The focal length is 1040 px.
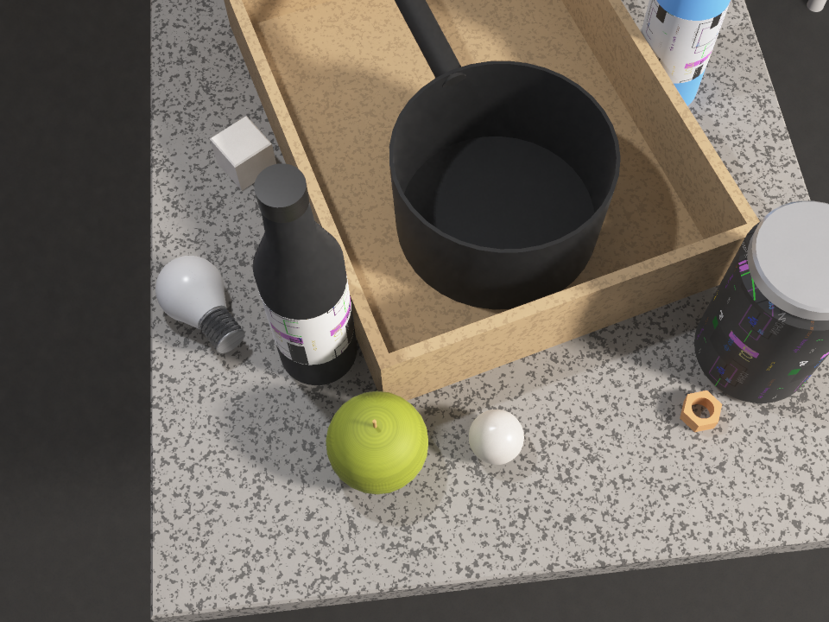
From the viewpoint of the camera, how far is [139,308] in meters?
1.56

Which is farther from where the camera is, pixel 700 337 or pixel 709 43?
pixel 709 43

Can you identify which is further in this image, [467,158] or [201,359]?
[467,158]

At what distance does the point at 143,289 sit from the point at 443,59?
2.942 feet

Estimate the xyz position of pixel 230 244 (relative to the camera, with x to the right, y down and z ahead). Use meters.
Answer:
(-0.150, -0.054, 0.848)

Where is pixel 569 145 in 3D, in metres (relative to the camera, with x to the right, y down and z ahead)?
(0.126, -0.135, 0.850)

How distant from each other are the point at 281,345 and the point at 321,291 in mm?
93

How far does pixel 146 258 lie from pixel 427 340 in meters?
0.97

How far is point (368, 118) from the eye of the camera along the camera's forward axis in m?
0.90

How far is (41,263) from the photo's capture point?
1595 millimetres

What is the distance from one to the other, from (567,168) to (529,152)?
0.04 m

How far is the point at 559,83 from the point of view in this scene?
2.632 feet

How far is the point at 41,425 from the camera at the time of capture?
4.852 ft

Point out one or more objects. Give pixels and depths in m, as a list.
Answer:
- nut [705, 402]: 0.774 m
- bottle [302, 282]: 0.656 m

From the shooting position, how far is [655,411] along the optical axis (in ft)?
2.56

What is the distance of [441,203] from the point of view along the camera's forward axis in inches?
33.64

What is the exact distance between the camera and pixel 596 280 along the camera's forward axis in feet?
2.44

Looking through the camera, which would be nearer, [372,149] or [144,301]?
[372,149]
